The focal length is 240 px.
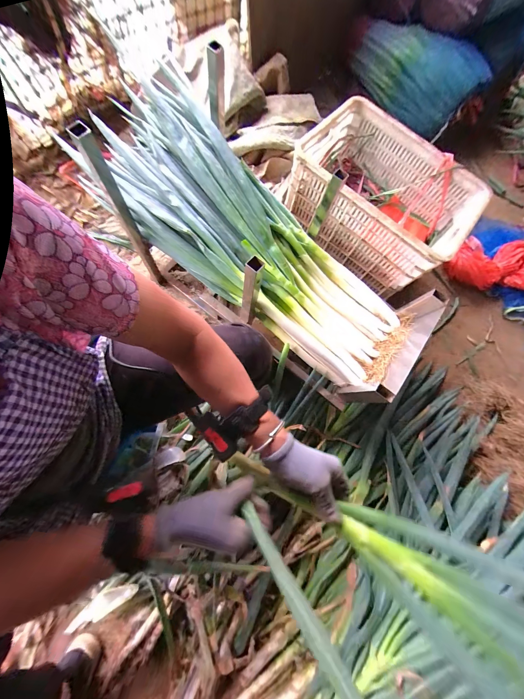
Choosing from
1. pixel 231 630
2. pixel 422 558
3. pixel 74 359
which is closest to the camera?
pixel 74 359

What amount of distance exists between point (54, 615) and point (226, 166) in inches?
44.75

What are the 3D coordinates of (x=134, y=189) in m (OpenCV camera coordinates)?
(-0.287, -0.360, 0.546)

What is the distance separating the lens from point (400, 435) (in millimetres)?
716

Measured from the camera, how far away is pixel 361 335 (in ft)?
2.075

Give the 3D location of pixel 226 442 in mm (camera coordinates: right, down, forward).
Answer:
(-50, 128, 335)

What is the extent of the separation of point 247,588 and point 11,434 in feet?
2.212

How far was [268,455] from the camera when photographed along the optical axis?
0.316 meters

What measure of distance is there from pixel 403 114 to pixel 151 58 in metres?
0.982

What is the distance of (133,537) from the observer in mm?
279

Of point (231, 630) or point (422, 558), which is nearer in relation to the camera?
point (422, 558)

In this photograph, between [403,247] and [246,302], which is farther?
[246,302]

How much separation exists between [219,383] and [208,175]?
0.489 m

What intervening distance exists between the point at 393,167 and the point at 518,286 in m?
0.667

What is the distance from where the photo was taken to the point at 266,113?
0.959m

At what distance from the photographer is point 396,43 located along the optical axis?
0.870 m

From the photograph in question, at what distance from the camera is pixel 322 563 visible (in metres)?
0.618

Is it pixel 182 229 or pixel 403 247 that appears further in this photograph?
pixel 403 247

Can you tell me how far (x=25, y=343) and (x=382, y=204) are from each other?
1.049 meters

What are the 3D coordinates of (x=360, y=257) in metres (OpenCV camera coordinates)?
(0.317, -0.298, 0.783)

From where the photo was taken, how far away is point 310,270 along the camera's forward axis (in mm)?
635

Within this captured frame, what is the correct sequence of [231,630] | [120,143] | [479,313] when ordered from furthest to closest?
1. [479,313]
2. [231,630]
3. [120,143]

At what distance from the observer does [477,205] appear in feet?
2.268
